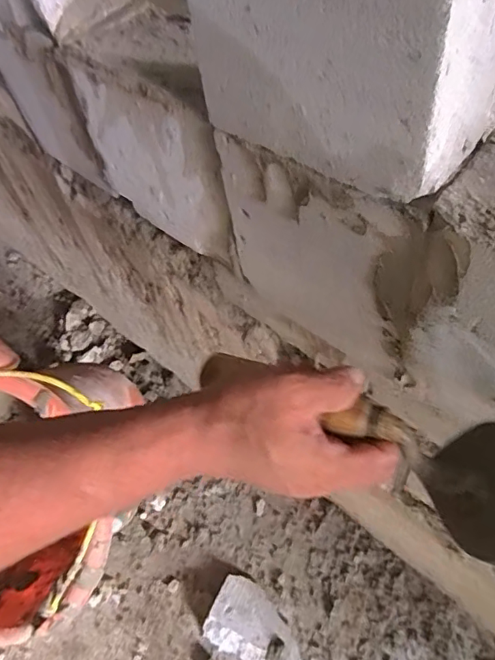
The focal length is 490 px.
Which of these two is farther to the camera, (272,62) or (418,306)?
(418,306)

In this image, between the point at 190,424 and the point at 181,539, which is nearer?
the point at 190,424

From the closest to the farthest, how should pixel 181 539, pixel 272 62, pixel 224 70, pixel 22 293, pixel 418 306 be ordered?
1. pixel 272 62
2. pixel 224 70
3. pixel 418 306
4. pixel 181 539
5. pixel 22 293

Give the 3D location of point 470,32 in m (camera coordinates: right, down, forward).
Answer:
(0.106, -0.142, 0.197)

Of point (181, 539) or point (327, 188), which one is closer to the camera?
point (327, 188)

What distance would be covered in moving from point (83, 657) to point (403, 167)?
83.6 centimetres

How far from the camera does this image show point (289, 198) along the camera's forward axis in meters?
0.339

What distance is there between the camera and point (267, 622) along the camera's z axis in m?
0.790

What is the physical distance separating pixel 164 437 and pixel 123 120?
297 mm

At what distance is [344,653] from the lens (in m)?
0.768

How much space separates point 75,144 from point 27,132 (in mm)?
145

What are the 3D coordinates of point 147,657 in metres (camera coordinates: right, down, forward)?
(-0.126, 0.433, 0.813)

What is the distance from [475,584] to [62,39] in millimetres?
775

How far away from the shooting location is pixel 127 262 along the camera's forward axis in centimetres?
73.5

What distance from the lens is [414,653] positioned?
2.471 ft

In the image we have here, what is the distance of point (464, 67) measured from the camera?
21.1cm

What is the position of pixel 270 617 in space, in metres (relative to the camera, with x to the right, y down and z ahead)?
(0.043, 0.390, 0.796)

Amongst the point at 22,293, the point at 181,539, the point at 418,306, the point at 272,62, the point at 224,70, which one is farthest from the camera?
the point at 22,293

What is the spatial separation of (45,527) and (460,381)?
26.9cm

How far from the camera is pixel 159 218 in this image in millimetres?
545

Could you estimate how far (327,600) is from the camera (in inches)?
31.57

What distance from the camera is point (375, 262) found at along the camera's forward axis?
1.065 feet

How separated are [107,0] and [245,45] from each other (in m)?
0.266
